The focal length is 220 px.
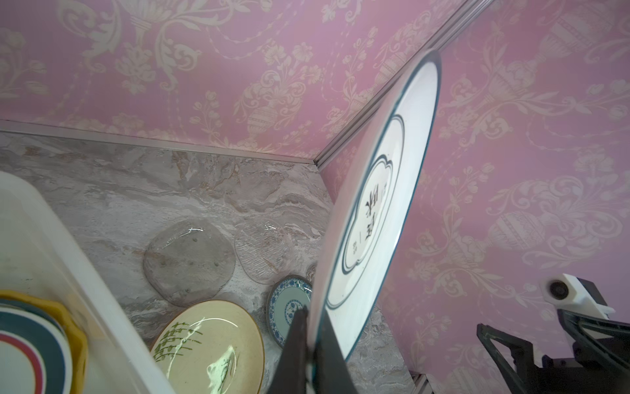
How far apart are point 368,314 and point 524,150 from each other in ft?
1.852

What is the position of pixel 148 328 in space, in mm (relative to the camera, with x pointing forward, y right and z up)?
(340, -252, -194)

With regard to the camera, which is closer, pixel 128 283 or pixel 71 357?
pixel 71 357

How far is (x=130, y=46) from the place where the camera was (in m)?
0.359

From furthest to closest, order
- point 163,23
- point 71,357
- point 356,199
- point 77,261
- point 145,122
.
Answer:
point 145,122 → point 163,23 → point 71,357 → point 77,261 → point 356,199

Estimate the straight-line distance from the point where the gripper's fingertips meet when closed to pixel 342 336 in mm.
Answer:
67

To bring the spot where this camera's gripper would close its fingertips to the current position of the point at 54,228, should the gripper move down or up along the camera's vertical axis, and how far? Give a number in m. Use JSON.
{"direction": "up", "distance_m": 0.021}

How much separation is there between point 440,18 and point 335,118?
35.3cm

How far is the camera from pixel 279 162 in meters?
0.730

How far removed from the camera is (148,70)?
0.398 meters

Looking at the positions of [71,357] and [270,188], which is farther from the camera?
[270,188]

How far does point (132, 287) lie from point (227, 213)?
0.212 meters

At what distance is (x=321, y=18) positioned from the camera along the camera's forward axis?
17.47 inches

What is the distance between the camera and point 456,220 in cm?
59.0

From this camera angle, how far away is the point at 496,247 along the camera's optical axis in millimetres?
534

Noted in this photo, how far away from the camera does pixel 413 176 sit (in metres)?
0.191

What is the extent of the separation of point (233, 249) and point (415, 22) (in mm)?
665

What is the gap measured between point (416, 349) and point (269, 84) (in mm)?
808

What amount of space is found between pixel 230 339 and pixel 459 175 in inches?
25.14

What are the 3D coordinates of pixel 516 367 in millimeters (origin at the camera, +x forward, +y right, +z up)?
(263, 244, -193)

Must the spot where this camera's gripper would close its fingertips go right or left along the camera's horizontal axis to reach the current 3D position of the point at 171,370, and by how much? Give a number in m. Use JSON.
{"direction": "left", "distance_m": 0.209}

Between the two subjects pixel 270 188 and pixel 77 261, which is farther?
pixel 270 188

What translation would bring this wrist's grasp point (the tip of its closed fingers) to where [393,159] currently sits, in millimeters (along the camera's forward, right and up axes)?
(45, 51, 71)

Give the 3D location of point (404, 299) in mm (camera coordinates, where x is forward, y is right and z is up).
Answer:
(688, 285, -308)

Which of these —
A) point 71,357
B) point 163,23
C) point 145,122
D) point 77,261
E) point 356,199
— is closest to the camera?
point 356,199

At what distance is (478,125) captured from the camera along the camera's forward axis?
55.5 cm

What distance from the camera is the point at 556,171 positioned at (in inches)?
18.30
